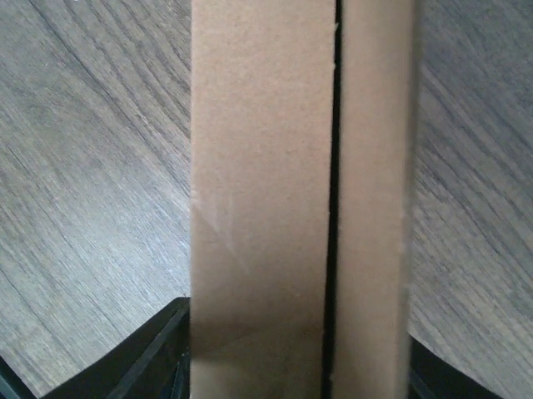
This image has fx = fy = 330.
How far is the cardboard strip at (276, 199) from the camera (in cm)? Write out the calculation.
Real size ≈ 3.0 cm
Edge pixels: (192, 198), (328, 200)
Apparent size = √((328 − 192)² + (200 − 198)²) = 136 px
Distance = focal length × real size / apparent size = 330 × 3.0 / 136 = 7.3 cm
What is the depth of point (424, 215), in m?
0.194
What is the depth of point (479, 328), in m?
0.196
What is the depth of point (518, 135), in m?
0.186
